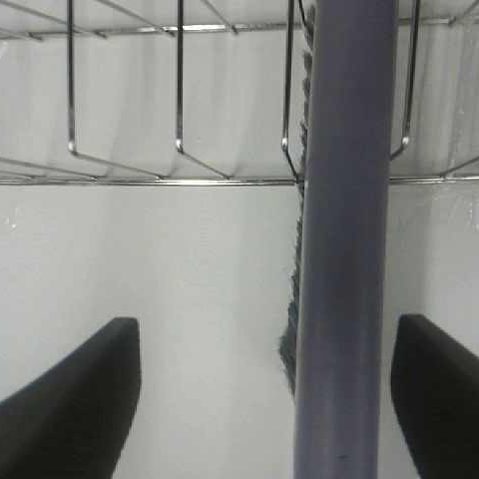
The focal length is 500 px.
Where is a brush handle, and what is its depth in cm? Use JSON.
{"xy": [356, 30], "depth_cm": 17.9}
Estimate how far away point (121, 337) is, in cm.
10.3
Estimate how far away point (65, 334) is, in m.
0.300
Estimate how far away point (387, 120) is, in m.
0.184
